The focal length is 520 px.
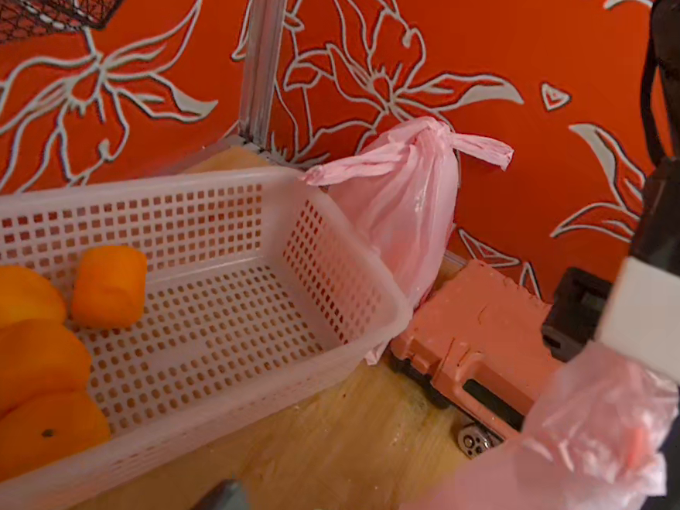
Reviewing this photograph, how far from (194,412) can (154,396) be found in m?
0.144

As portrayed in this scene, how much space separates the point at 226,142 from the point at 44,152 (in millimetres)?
297

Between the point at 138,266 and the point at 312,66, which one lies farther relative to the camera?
the point at 312,66

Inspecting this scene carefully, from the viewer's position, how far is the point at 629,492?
0.342 feet

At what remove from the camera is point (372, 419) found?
21.70 inches

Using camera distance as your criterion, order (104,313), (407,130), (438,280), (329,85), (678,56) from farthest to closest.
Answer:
(329,85)
(438,280)
(407,130)
(104,313)
(678,56)

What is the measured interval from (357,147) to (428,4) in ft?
0.828

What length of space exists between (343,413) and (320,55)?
52.6 cm

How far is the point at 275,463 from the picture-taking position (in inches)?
20.03

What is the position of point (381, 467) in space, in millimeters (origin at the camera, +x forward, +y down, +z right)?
(516, 187, 44)

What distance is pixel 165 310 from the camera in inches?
23.85

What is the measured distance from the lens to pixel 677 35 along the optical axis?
159mm

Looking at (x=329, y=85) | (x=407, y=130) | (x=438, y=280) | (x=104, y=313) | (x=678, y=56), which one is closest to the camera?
(x=678, y=56)

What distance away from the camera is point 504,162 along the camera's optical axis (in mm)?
722

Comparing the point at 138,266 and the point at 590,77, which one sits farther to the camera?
the point at 590,77

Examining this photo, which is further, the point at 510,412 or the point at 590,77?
the point at 590,77

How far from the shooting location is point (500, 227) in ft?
2.606

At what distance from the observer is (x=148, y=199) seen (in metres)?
0.590

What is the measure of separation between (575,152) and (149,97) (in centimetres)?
57.6

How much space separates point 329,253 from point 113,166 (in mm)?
325

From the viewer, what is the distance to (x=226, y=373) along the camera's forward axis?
0.562 m

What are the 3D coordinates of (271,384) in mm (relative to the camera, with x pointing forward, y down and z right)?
(442, 92, -47)

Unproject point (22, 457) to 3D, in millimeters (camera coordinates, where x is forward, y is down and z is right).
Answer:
(431, 125, -203)
